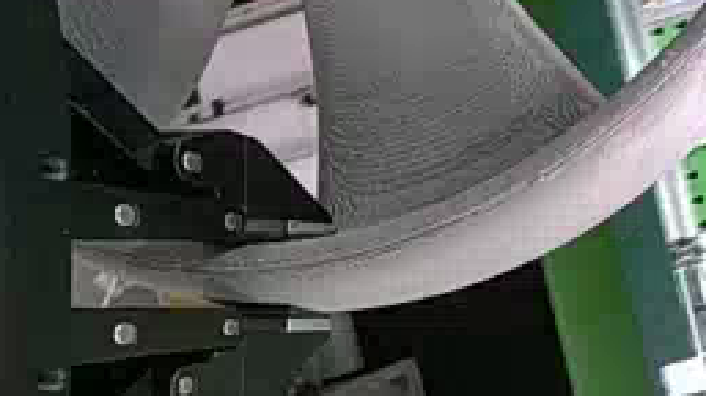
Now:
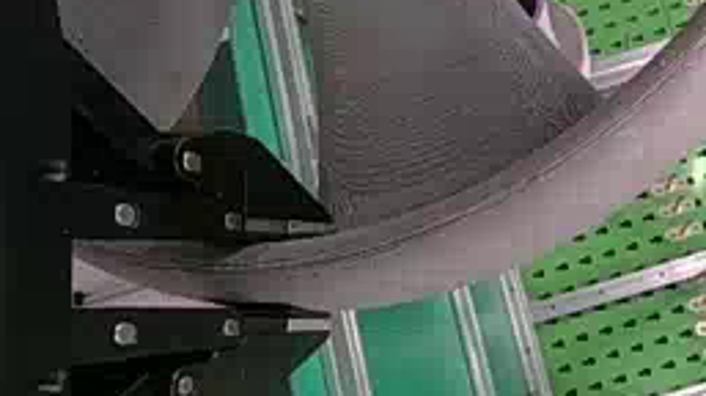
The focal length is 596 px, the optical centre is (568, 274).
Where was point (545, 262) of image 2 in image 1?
hidden
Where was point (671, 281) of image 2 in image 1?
out of view
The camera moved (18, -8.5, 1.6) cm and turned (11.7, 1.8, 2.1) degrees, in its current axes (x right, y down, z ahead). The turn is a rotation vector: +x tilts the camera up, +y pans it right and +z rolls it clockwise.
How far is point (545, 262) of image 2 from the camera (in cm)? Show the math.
Same point in image 1: hidden, so can't triangulate
Estimated depth ≈ 122.7 cm
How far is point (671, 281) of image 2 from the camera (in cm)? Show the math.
Same point in image 1: out of view, so can't triangulate
Estimated depth ≈ 116.4 cm
